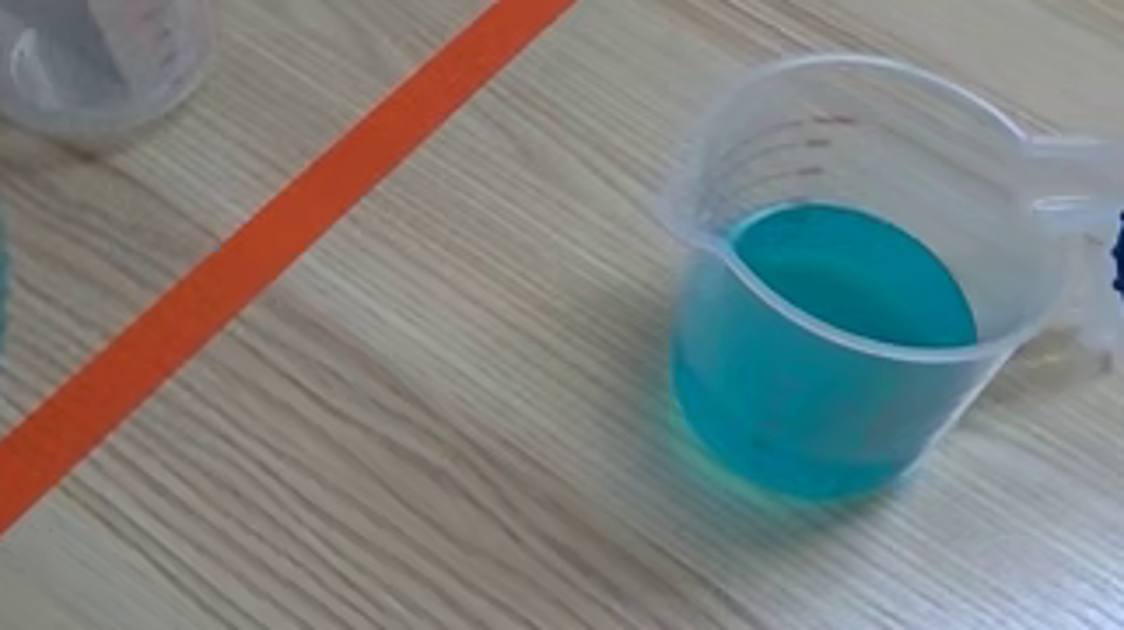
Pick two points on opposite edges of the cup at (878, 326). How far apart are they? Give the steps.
Physical span: about 11.2 cm
Endpoints: (849, 499), (922, 71)
Span in the image = sqrt((922 - 849)^2 + (499 - 71)^2) = 434 px
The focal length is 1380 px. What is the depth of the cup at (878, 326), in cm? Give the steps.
Distance from the camera = focal length * physical span / span in the image = 1380 * 11.2 / 434 = 35.6 cm
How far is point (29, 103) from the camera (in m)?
0.389
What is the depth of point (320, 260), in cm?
39.4
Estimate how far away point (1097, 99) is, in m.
0.466
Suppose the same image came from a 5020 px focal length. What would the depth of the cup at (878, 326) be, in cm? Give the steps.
Distance from the camera = focal length * physical span / span in the image = 5020 * 11.2 / 434 = 129.5 cm
